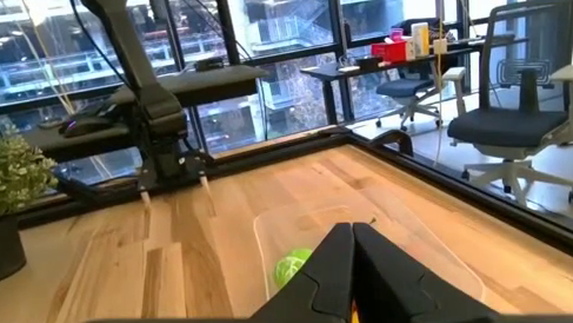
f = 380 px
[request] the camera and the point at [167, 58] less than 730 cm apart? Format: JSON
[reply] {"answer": true}
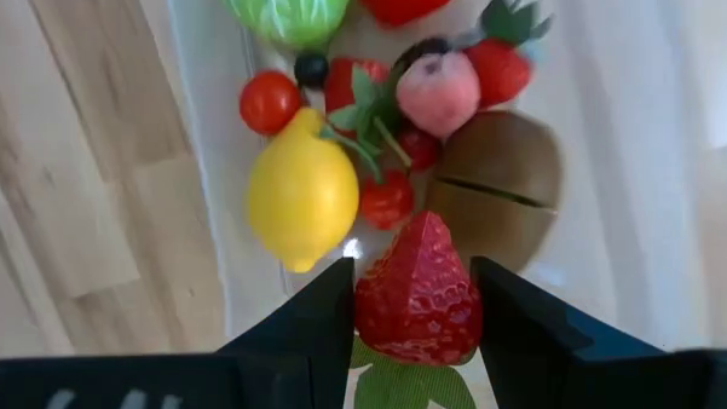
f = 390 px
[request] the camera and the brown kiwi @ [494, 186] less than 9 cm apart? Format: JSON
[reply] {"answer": false}
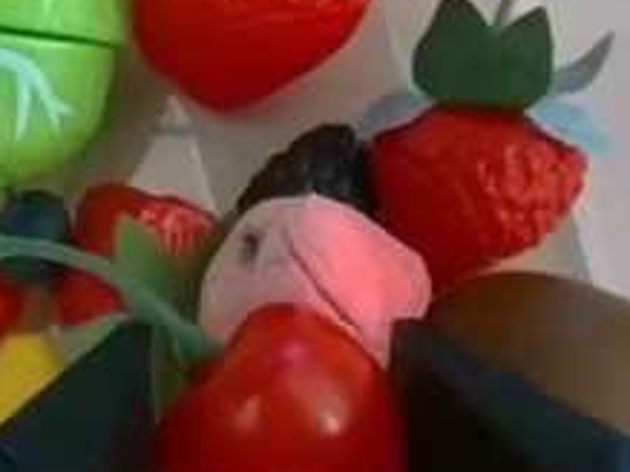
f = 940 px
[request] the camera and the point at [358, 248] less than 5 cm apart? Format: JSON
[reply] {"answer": false}
